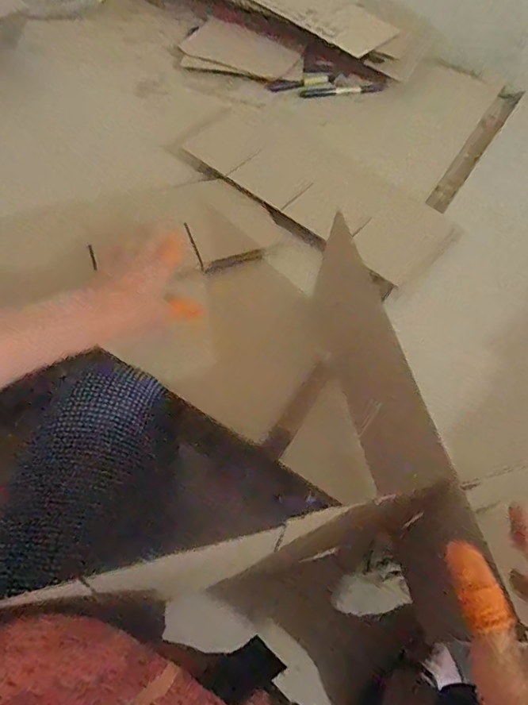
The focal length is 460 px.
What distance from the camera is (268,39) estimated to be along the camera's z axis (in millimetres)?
802

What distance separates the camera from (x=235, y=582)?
38.6 centimetres

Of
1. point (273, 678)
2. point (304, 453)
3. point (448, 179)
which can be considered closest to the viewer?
point (273, 678)

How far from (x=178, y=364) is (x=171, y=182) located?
0.279 metres

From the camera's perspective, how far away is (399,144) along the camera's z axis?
0.723 m

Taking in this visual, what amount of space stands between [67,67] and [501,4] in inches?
29.64

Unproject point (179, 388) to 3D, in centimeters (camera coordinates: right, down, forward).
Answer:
(-8.3, 3.5, 45.2)

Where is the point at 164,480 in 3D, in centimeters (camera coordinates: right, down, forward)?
(-9.3, 12.0, 43.2)

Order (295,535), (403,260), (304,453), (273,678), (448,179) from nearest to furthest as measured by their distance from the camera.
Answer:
(273,678) → (295,535) → (304,453) → (403,260) → (448,179)

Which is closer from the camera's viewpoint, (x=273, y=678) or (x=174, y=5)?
(x=273, y=678)

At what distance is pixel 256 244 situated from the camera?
580mm

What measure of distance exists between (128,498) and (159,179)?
0.409 metres

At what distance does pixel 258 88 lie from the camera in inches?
29.89

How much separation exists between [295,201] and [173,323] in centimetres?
24.7

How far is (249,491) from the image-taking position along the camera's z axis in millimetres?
440

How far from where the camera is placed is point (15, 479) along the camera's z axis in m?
0.371

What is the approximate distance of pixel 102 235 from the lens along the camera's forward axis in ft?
1.924

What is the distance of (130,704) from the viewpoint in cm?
21.4

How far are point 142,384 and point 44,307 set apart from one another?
107 millimetres

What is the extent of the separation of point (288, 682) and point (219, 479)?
170 mm

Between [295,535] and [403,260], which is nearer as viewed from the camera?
[295,535]

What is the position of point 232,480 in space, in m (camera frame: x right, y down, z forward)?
(-0.030, 0.123, 0.443)
